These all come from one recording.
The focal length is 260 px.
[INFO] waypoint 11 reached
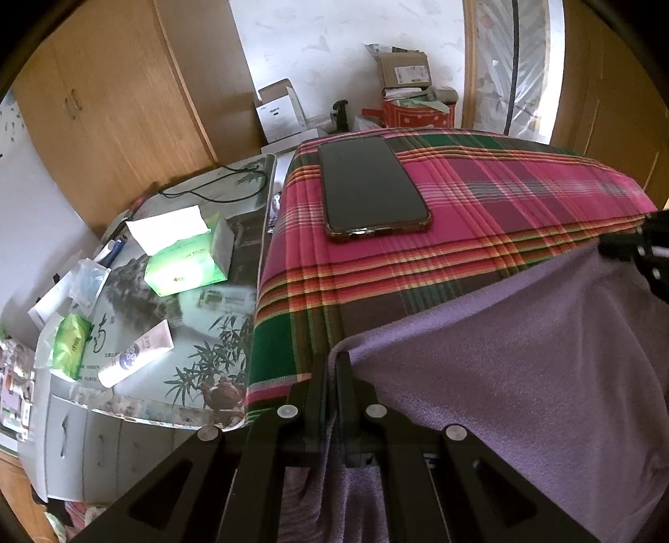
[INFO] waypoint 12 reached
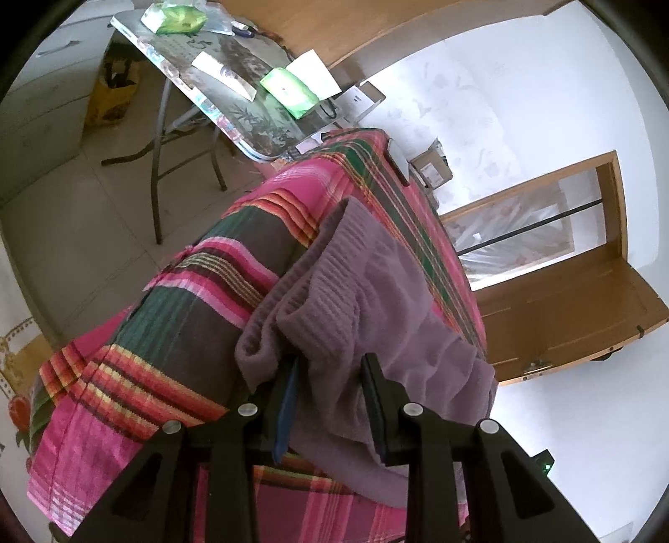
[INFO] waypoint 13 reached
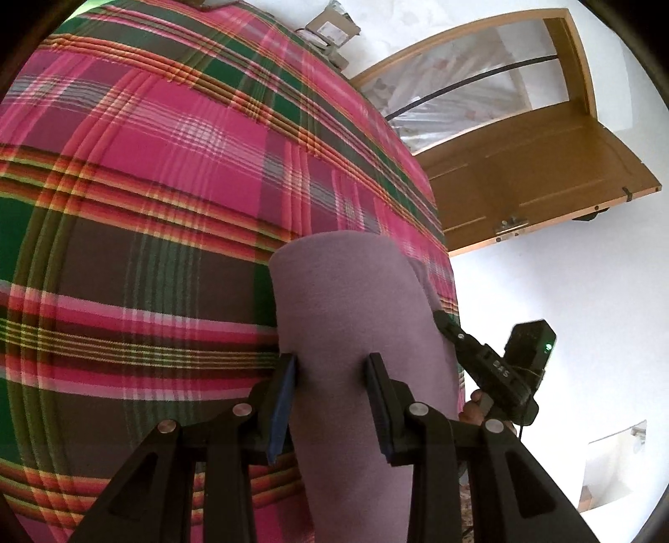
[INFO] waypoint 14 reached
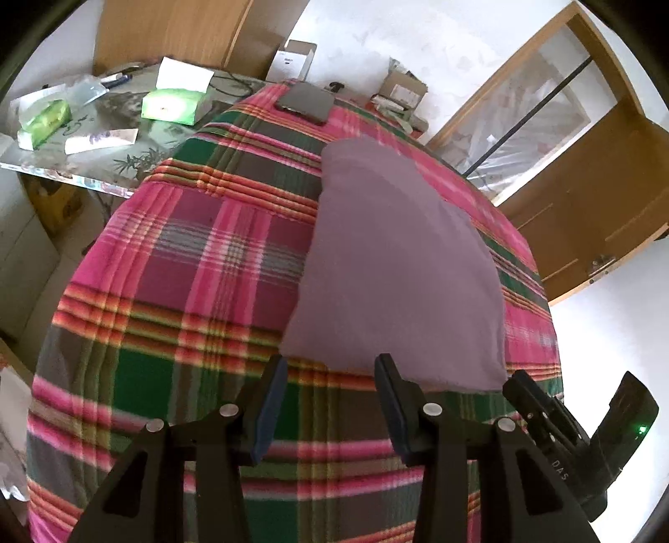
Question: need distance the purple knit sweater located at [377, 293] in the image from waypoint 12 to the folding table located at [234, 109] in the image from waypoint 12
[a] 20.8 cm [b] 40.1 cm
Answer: [b] 40.1 cm

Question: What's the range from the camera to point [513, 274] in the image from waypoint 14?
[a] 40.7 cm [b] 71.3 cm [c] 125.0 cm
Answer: [a] 40.7 cm

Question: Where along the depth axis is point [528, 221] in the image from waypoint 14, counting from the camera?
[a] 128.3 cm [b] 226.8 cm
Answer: [a] 128.3 cm

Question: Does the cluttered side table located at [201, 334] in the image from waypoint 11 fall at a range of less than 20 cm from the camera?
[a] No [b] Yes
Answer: [a] No

